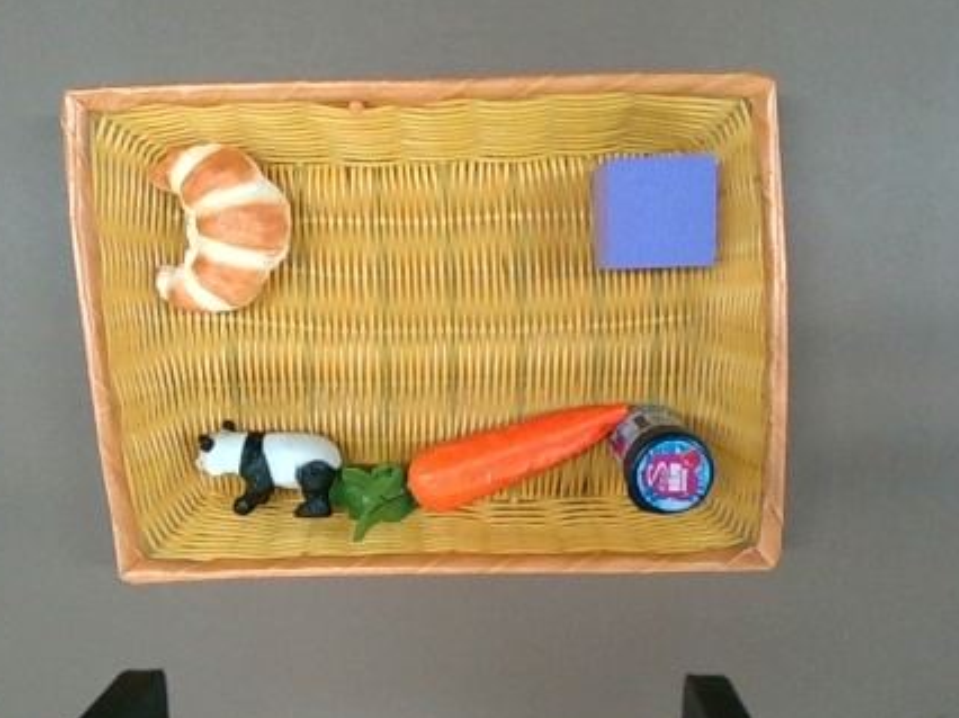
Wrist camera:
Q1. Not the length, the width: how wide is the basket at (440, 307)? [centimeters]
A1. Just about 27.8 cm.

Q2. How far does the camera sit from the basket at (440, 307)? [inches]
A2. Somewhere near 21.8 in.

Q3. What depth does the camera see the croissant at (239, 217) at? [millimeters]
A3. Somewhere near 498 mm.

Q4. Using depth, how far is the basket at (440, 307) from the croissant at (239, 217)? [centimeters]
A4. I get 13.3 cm.

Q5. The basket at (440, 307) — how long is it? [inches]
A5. Maybe 15.6 in.

